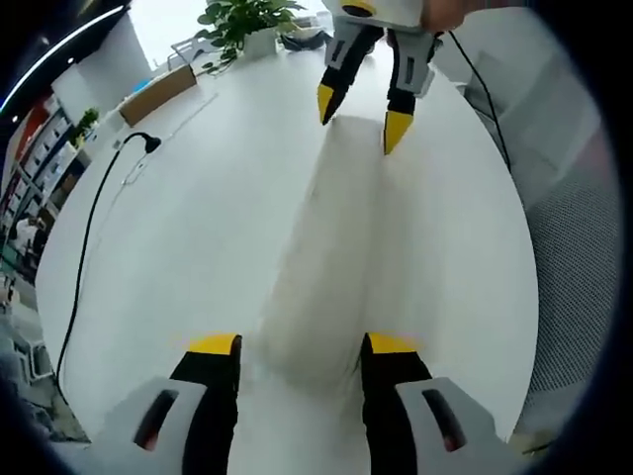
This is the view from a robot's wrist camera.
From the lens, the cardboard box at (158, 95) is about four hundred forty-eight millimetres away.
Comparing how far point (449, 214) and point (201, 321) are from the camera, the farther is point (449, 214).
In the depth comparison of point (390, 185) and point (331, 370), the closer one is point (331, 370).
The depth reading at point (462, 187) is one hundred seventy-one millimetres.
